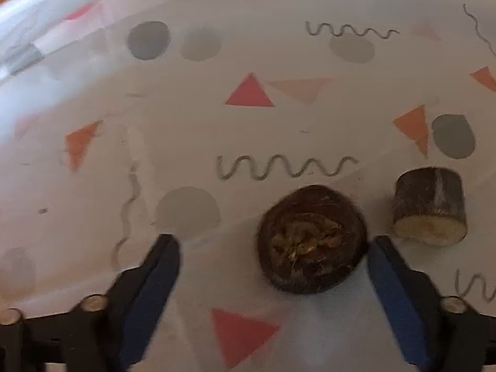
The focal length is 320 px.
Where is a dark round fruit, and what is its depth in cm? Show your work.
Location: (314, 235)
Edge pixels: (266, 277), (353, 205)
Apparent size = √((353 - 266)² + (277 - 205)²) = 113 px
Physical size ≈ 4.4 cm
Depth = focal length · physical size / apparent size = 320 · 4.4 / 113 = 12.5 cm
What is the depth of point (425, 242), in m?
0.13
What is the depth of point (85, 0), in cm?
22.3
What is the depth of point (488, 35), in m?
0.21
